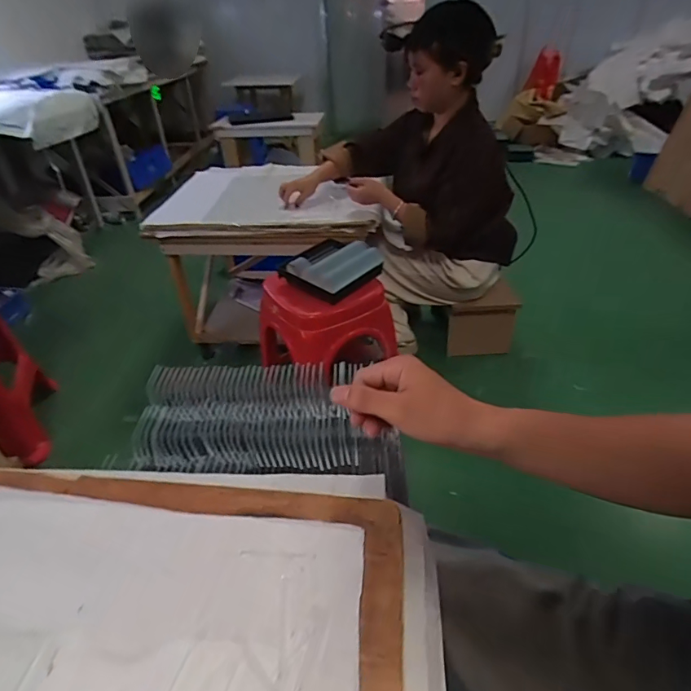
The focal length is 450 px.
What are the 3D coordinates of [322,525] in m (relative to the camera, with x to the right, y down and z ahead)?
(-0.018, 0.139, 0.351)

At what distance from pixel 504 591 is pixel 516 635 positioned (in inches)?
1.42

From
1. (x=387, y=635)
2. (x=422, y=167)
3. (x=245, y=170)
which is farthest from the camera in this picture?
(x=245, y=170)

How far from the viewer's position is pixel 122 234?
8.299 ft

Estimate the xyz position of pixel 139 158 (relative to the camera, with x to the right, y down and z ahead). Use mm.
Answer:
(-1083, -985, 2395)

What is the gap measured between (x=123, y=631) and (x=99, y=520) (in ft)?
0.31

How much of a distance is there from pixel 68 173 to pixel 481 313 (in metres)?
2.15

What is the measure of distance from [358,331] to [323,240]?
0.32 m

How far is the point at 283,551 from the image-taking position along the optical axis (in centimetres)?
33.8

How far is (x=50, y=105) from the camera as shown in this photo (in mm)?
1683

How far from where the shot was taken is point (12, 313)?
1.77 metres

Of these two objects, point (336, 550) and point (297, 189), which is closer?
point (336, 550)

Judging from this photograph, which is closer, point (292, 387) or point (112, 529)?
point (112, 529)

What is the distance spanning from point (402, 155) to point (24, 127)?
1.36 m

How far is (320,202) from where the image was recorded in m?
1.31

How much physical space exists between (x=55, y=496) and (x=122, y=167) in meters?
2.42

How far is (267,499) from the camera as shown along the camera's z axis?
14.96 inches

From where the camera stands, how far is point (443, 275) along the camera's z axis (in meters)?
1.42

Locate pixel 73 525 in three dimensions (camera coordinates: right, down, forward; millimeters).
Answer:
(-212, 141, 354)

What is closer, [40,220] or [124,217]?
[40,220]

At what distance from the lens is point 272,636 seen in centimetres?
29.4

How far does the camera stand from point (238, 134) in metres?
2.36

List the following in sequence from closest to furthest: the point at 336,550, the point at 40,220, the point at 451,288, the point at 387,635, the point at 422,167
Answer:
the point at 387,635 < the point at 336,550 < the point at 422,167 < the point at 451,288 < the point at 40,220
